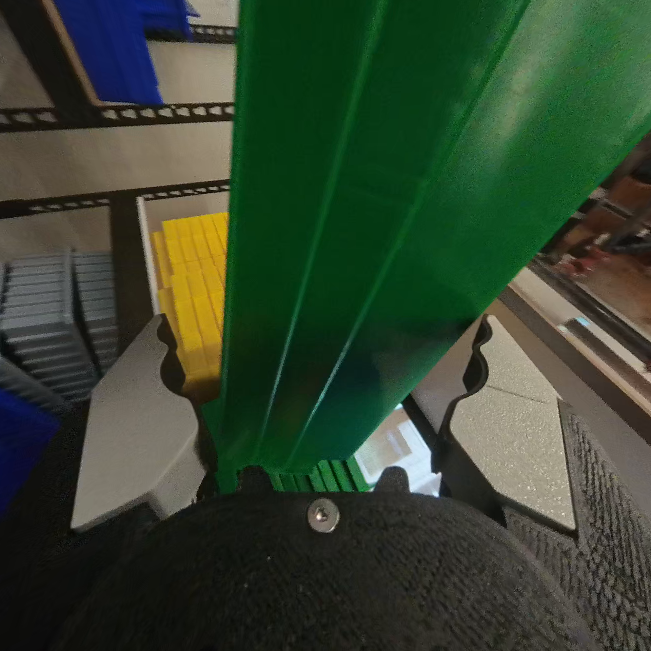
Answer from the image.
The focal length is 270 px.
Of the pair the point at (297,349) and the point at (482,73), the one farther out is the point at (297,349).
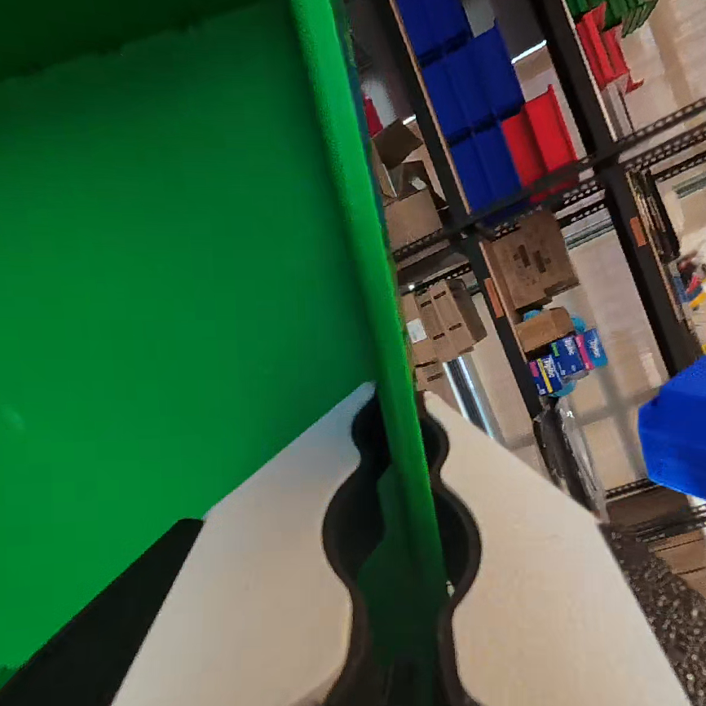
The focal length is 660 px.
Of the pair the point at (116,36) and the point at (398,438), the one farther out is the point at (116,36).
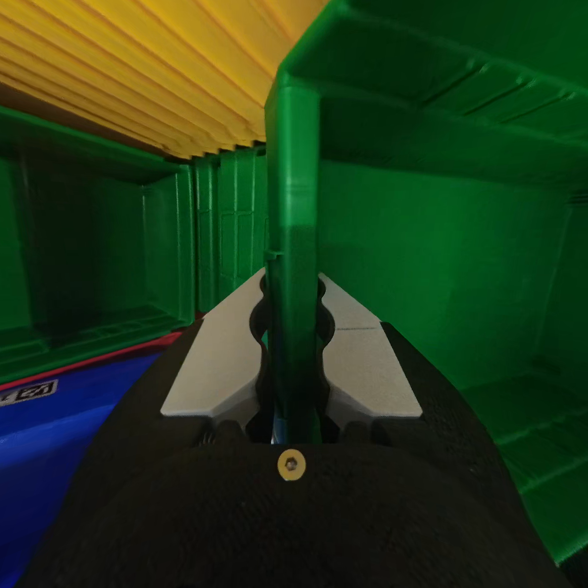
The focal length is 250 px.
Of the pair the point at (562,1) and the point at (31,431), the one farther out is the point at (31,431).
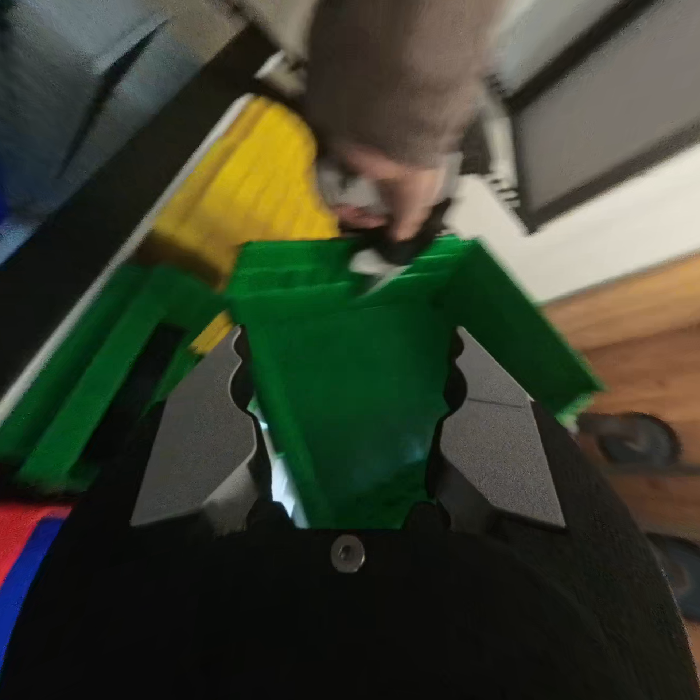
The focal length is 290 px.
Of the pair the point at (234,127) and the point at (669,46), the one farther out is the point at (669,46).
